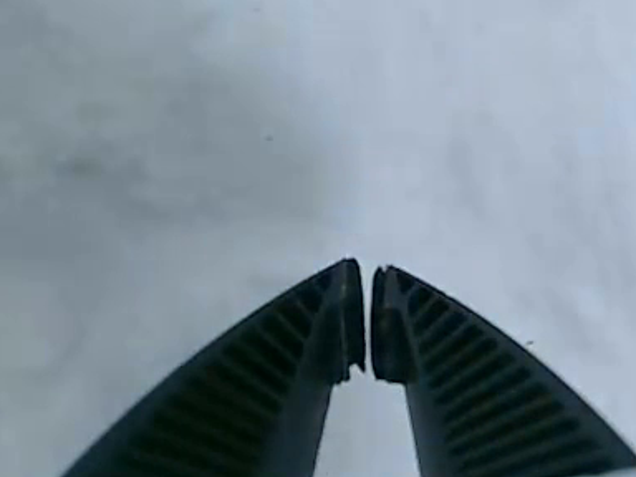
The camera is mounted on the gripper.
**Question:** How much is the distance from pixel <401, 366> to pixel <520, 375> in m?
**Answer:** 0.022 meters

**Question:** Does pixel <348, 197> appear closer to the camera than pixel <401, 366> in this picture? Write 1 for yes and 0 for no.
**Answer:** 0

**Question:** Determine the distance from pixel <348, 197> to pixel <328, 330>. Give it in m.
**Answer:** 0.061 meters

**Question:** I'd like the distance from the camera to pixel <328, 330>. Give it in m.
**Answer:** 0.116 meters

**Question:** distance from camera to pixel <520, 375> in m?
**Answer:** 0.098 meters

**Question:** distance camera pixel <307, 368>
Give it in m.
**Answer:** 0.106 meters

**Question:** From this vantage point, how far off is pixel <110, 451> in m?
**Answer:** 0.091 meters

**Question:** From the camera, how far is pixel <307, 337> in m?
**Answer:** 0.111 meters

